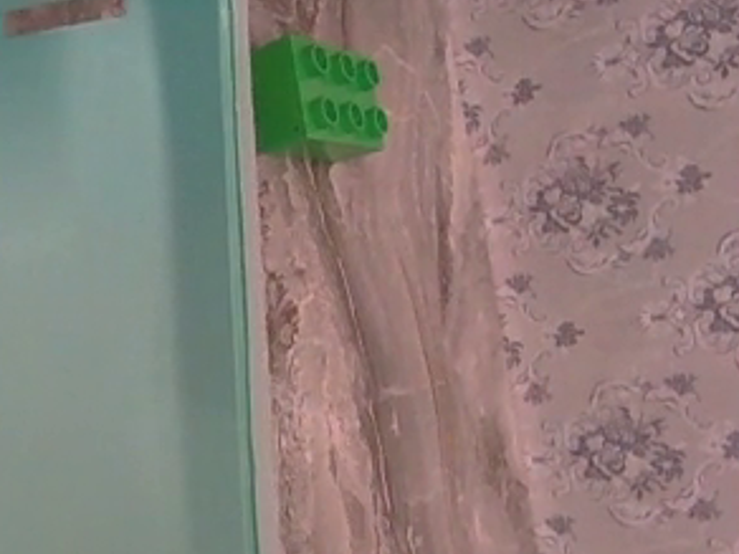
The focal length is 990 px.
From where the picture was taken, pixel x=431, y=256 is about 15.7 inches away.
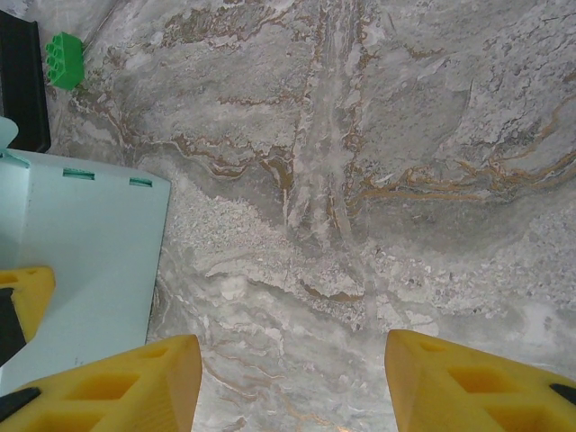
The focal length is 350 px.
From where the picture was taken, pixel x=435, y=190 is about 6.7 inches away.
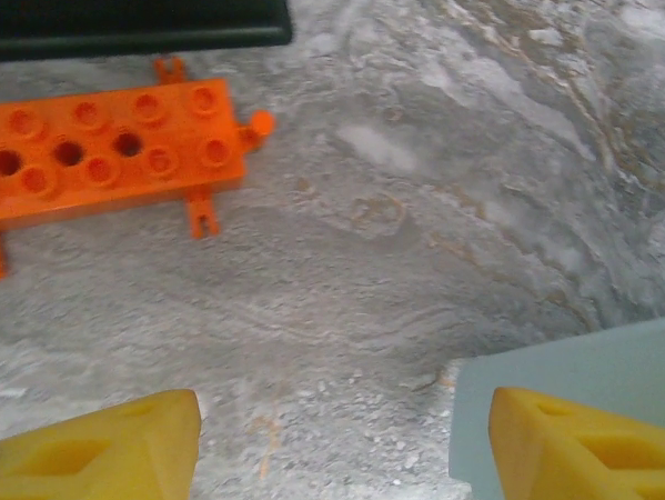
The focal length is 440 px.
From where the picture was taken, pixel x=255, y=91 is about 6.2 inches away.
